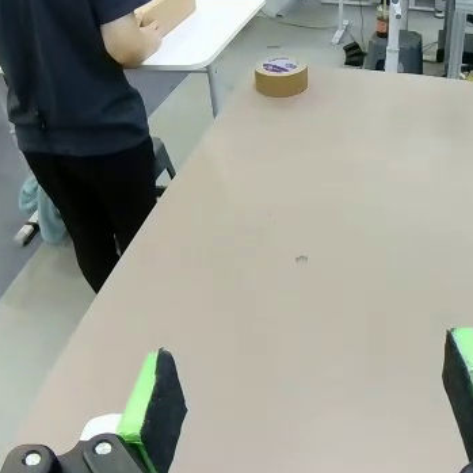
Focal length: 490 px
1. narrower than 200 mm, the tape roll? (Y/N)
Y
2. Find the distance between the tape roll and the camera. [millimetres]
936
